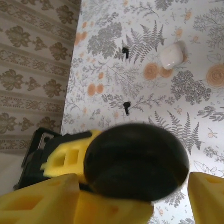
**Question:** Measure how far the charging case at (172, 55) is from the gripper's fingertips.
[1] 0.53 m [2] 0.31 m
**Answer:** 2

